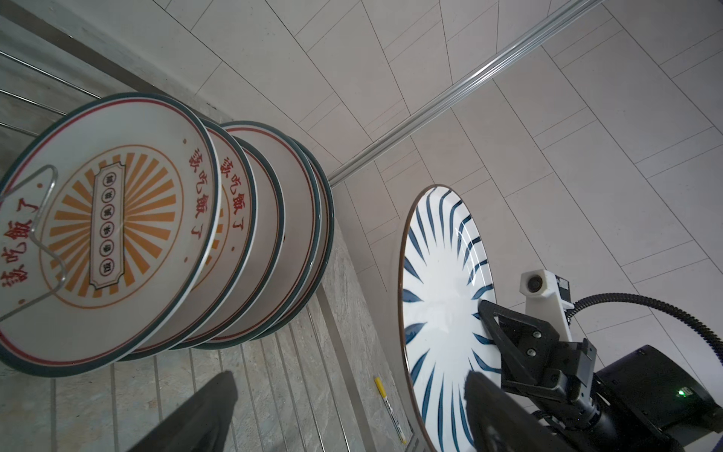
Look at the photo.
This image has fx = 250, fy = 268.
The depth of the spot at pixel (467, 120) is 72.4 cm.
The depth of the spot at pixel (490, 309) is 26.6 cm.
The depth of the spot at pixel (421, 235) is 20.0 cm.
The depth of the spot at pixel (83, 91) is 26.9 cm.
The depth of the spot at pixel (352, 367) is 49.1 cm.
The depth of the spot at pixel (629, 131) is 56.4 cm.
